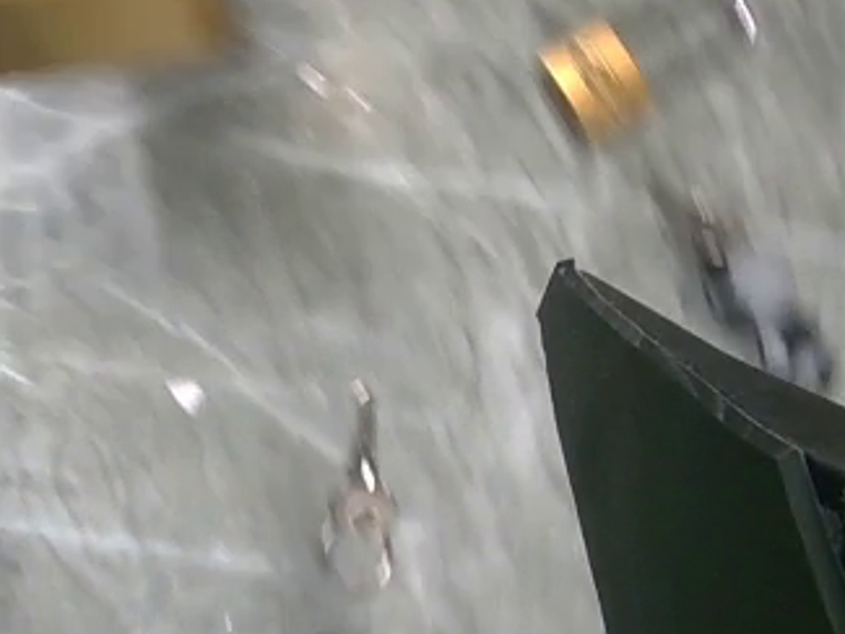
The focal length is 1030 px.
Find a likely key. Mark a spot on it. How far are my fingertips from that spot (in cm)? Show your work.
Where the fingertips would meet: at (247, 295), depth: about 14.9 cm
Likely key: at (354, 518), depth: about 31.2 cm
Forward = object depth - fingertip depth = 31.2 - 14.9 = 16.3 cm
Right of the fingertips: about 2.7 cm
Down from the fingertips: about 8.9 cm
Straight-line distance = sqrt(forward^2 + right^2 + down^2) = sqrt(16.3^2 + 2.7^2 + 8.9^2) = 18.8 cm
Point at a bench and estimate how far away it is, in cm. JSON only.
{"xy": [136, 240], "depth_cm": 32.1}
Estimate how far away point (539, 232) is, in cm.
32.9
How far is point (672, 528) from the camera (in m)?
0.10
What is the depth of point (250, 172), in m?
0.33
